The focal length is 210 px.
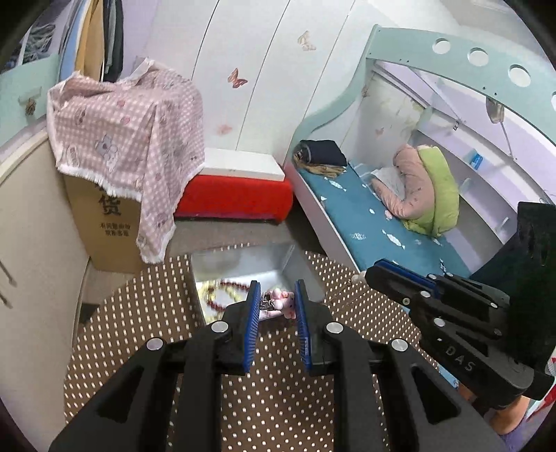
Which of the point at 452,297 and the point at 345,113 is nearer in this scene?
the point at 452,297

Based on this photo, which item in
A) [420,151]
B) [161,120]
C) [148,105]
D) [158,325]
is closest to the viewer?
[158,325]

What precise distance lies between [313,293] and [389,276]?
13.5cm

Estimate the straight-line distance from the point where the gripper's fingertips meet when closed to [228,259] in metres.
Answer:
0.146

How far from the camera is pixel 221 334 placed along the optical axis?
75 mm

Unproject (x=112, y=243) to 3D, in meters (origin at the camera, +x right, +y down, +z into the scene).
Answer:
(-0.763, 0.048, 0.766)

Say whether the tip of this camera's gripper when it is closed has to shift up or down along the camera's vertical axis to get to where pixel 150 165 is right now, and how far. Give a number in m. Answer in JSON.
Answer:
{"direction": "up", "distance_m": 0.237}

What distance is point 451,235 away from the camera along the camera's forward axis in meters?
1.390

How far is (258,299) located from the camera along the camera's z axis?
113mm

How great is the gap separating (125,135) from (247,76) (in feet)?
3.073

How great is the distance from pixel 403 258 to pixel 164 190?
1140 mm

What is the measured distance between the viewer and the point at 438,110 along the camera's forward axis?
1.353 meters

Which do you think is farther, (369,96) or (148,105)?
(369,96)

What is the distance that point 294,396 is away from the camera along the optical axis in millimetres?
200

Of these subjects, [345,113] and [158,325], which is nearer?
[158,325]

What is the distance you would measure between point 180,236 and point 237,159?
60.4 centimetres

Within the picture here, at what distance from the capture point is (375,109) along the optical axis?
1.402 meters

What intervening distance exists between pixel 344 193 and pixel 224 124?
35.40 inches

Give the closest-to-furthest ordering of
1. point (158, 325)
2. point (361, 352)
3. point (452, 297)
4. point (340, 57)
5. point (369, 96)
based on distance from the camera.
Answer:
point (361, 352), point (452, 297), point (158, 325), point (340, 57), point (369, 96)

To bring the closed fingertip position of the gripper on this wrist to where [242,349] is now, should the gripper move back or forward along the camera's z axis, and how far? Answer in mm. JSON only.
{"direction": "back", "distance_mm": 59}

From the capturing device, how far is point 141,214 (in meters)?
0.572

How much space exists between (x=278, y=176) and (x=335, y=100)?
28.66 inches

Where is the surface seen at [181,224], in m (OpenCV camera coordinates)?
(-0.621, -0.057, 1.280)

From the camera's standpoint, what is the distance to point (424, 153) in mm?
1193

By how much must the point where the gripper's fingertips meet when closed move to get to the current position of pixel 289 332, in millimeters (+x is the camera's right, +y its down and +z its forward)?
(15, 97, 135)

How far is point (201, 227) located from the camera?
1315 mm

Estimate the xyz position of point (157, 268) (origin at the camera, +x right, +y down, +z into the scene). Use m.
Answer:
(-0.175, 0.050, 0.272)
